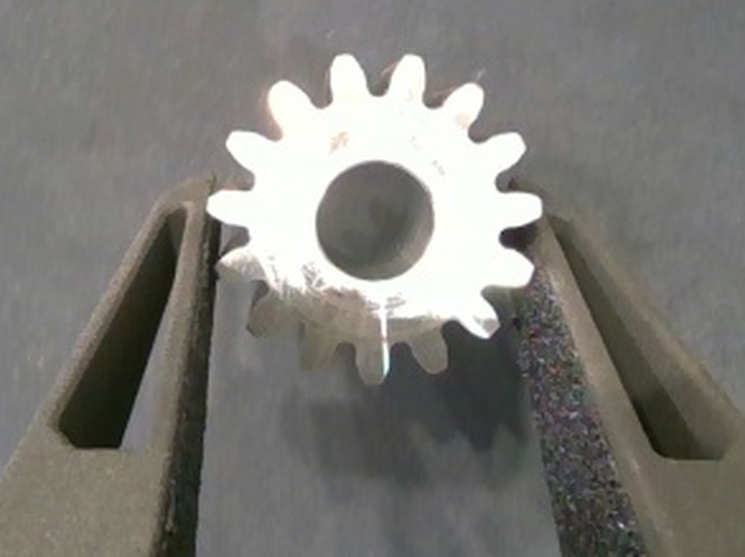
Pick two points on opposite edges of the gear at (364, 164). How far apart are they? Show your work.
Real size: about 3.6 cm
Endpoints: (340, 56), (405, 342)
Size in the image = sqrt((405 - 340)^2 + (342 - 56)^2) = 293 px
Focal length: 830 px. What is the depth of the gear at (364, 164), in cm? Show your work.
Depth = focal length * real size / size in the image = 830 * 3.6 / 293 = 10.2 cm
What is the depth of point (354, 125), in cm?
10.2
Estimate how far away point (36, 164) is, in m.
0.168
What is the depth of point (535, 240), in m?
0.104
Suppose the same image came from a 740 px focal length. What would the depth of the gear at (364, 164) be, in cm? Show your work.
Depth = focal length * real size / size in the image = 740 * 3.6 / 293 = 9.1 cm
